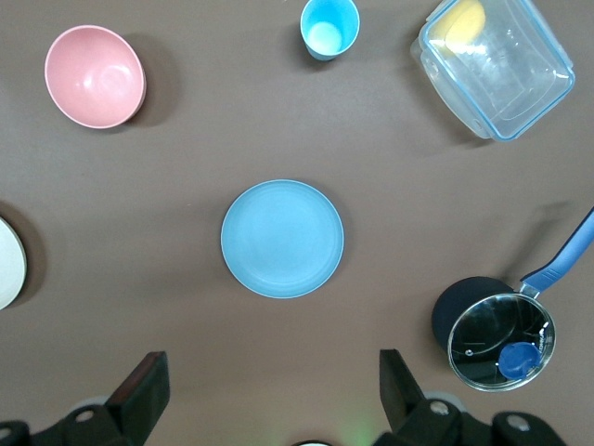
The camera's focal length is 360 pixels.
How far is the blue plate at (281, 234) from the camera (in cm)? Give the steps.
Actual size ≈ 20.3 cm
Opposite edges: (221, 238), (342, 238)
Size in the image = 342 - 221 = 121 px
Depth = focal length · actual size / size in the image = 360 · 20.3 / 121 = 60.4 cm
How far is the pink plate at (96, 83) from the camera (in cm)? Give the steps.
Actual size ≈ 13.6 cm
Opposite edges: (52, 98), (136, 55)
Size in the image = √((136 - 52)² + (98 - 55)²) = 94 px
Depth = focal length · actual size / size in the image = 360 · 13.6 / 94 = 52.1 cm
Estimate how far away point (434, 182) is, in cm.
59.3
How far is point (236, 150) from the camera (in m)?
0.580
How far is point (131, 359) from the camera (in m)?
0.654
